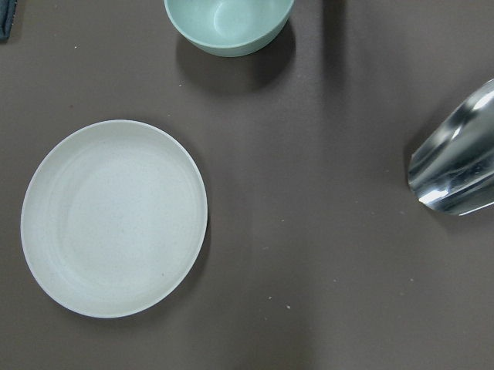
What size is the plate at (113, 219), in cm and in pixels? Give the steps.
Real size ≈ 20.1 cm
Edge pixels: (68, 308), (158, 129)
Apparent size = √((158 − 68)² + (308 − 129)²) = 200 px
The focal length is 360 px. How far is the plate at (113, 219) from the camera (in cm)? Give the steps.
Distance = focal length × real size / apparent size = 360 × 20.1 / 200 = 36.2 cm
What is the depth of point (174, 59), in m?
0.409
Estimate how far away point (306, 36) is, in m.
0.390
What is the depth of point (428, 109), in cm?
35.7
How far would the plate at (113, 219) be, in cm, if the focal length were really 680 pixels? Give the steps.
Distance = focal length × real size / apparent size = 680 × 20.1 / 200 = 68.3 cm
